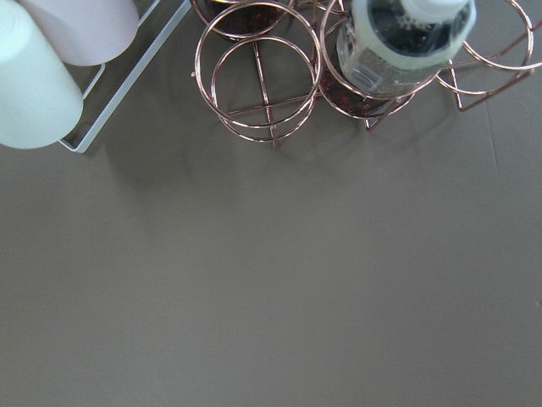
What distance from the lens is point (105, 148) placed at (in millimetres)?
379

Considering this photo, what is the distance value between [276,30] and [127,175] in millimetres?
198

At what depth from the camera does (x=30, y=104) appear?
0.256 meters

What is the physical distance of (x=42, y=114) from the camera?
0.267m

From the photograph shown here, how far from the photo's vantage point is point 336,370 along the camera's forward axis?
14.70 inches

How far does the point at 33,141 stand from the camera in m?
0.278

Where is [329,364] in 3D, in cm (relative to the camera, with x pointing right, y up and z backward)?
(5.5, -15.0, -37.4)

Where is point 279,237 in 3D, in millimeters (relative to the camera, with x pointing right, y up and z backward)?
(8, -30, -375)

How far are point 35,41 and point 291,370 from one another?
0.333 metres

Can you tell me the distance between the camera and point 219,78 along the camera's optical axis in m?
0.376

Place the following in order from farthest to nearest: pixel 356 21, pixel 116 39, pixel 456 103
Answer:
1. pixel 456 103
2. pixel 116 39
3. pixel 356 21

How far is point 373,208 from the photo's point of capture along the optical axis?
37.2 centimetres

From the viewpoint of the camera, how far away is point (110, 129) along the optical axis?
0.379 meters

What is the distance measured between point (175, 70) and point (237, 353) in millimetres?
276

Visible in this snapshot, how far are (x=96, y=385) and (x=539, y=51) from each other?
52.9 centimetres

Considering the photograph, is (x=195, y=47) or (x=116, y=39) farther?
(x=195, y=47)

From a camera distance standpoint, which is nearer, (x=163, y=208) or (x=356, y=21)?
(x=356, y=21)

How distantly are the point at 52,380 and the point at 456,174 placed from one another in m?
0.435

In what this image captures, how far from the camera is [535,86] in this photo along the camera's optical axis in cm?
36.7

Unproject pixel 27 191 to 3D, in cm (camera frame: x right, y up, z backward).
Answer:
(-23.7, 1.4, -38.2)

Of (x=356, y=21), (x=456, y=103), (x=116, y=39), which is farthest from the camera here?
(x=456, y=103)

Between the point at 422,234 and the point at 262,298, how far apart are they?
6.37 inches
